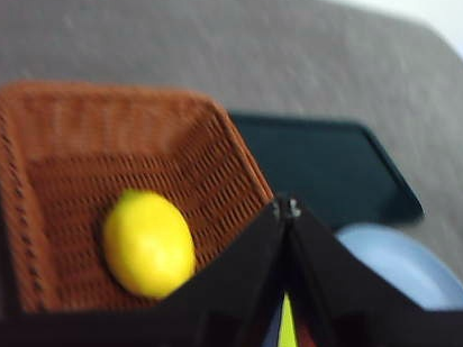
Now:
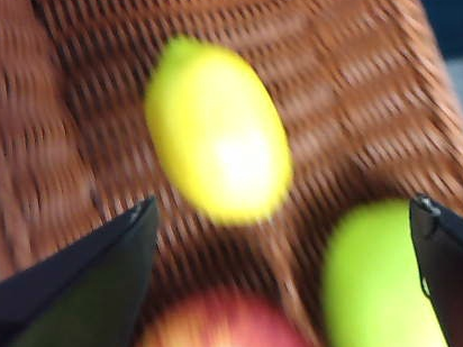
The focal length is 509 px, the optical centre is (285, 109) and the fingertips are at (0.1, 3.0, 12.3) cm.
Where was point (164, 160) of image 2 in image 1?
[118, 252]
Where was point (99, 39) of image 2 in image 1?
[70, 204]
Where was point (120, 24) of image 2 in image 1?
[84, 197]
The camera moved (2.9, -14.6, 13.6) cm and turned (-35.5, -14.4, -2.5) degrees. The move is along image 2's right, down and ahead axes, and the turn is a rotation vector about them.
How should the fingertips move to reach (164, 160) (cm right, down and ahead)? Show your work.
In image 1: (118, 252)
Lens distortion: small
Without the rotation = (118, 252) rotated by (35.5, 14.4, 2.5) degrees = (254, -80)
Disparity in y = -80 - 160 = -240 px
Pixels from centre = -80 - 109 = -189 px
Depth = (focal length * move down - pixels from centre * move ahead) / disparity = (509 * (-14.6) - (-189) * 13.6) / (-240) = (-7431.4 - (-2570.4)) / (-240) = -4861 / (-240) = 20.3 cm
Right of the camera = (x - centre x) * depth / focal length = (164 - 285) * 20.3 / 509 = -4.8 cm
Down from the camera = (y - centre y) * depth / focal length = (160 - 109) * 20.3 / 509 = 2.0 cm
Offset = (right, down, depth) - fingertips = (-4.8, 2.0, 20.3) - (0.1, 3.0, 12.3) = (-4.9, -1.0, 8.0) cm
Between the fingers? no
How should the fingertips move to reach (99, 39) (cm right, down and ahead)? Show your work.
In image 1: (70, 204)
Lens distortion: small
Without the rotation = (70, 204) rotated by (35.5, 14.4, 2.5) degrees = (204, -132)
Disparity in y = -132 - 39 = -171 px
Pixels from centre = -132 - 109 = -241 px
Depth = (focal length * move down - pixels from centre * move ahead) / disparity = (509 * (-14.6) - (-241) * 13.6) / (-171) = (-7431.4 - (-3277.6)) / (-171) = -4153.8 / (-171) = 24.3 cm
Right of the camera = (x - centre x) * depth / focal length = (99 - 285) * 24.3 / 509 = -8.9 cm
Down from the camera = (y - centre y) * depth / focal length = (39 - 109) * 24.3 / 509 = -3.3 cm
Offset = (right, down, depth) - fingertips = (-8.9, -3.3, 24.3) - (0.1, 3.0, 12.3) = (-9.0, -6.3, 12.0) cm
Between the fingers? no
